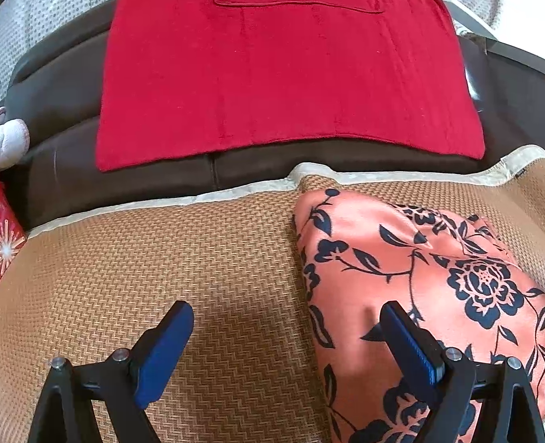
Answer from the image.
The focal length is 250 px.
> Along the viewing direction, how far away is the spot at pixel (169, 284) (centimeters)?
23.3 cm
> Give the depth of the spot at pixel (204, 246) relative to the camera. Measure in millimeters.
271 mm
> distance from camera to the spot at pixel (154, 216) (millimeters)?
317 mm
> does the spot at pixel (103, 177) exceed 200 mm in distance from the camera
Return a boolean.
true
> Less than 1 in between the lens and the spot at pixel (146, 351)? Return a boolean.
false
